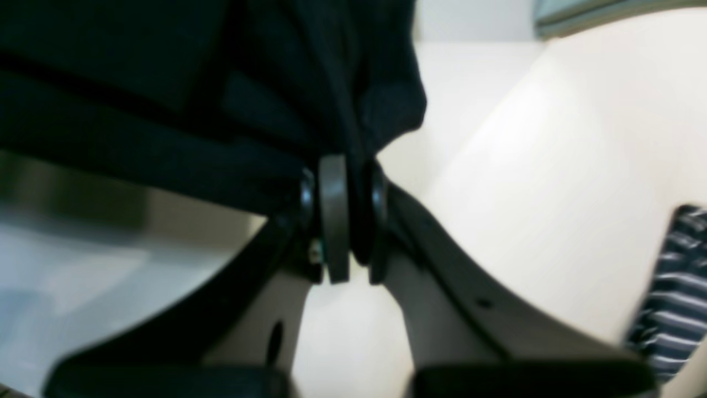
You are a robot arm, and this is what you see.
Query: Range to the striped cloth near [670, 299] (metres)? Roughly is fine. Use a full sentence.
Result: The distance between the camera and the striped cloth near [670, 299] comes out to 0.35 m.
Query: Where along the depth axis is the surface at [35, 336], counting from the camera (metres)? Roughly is fine. Use a full sentence.
Result: Relative to the camera, the surface at [35, 336] sits at a depth of 0.17 m.
Query: Would the surface at [539, 104] be more than 0.1 m from the camera in this shot?
Result: Yep.
Query: How much distance separates the camera from the surface at [68, 284] (metres)? Roughly is fine. Use a full sentence.
Result: Seen from the camera, the surface at [68, 284] lies at a depth of 0.17 m.
